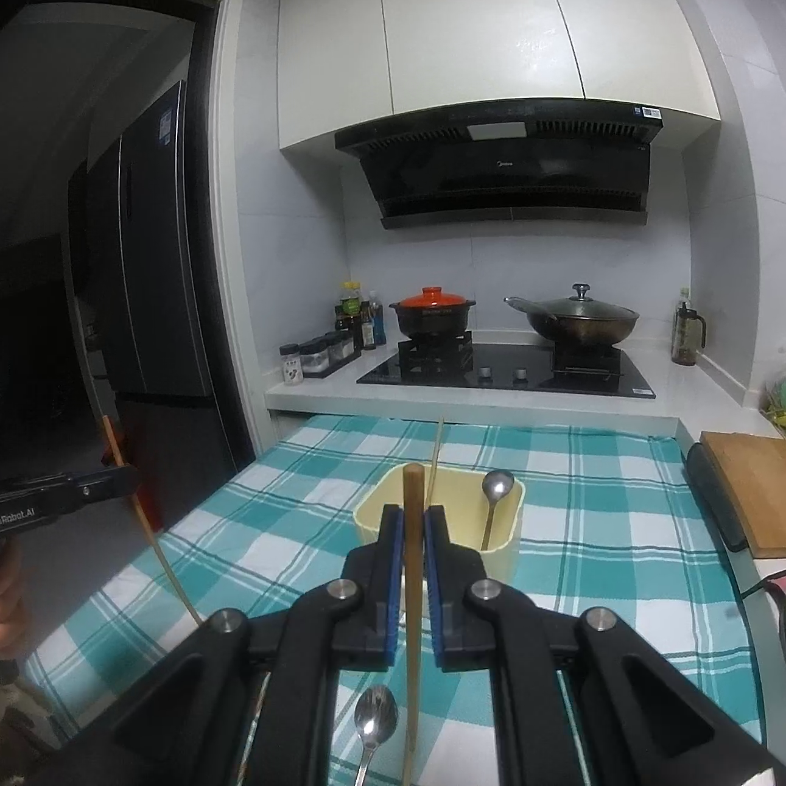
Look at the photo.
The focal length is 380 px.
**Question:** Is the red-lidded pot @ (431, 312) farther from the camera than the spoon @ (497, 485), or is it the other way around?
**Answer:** the red-lidded pot

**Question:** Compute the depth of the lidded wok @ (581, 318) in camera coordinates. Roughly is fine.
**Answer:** approx. 78 cm

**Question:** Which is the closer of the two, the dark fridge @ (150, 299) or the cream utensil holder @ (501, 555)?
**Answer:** the cream utensil holder

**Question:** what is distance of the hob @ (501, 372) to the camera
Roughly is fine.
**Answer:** approx. 94 cm

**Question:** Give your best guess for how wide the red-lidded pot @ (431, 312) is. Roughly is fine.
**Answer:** approx. 21 cm

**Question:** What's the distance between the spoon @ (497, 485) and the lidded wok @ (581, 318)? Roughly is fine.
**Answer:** approx. 58 cm

